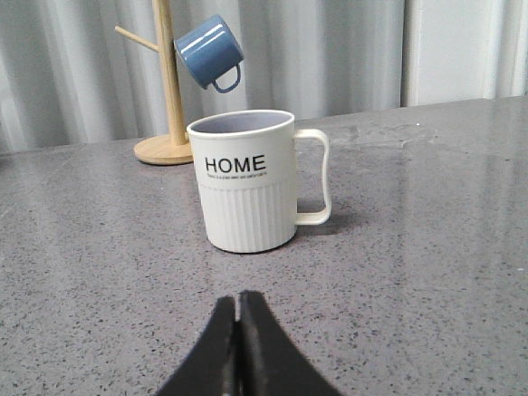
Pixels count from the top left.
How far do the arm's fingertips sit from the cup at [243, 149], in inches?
7.1
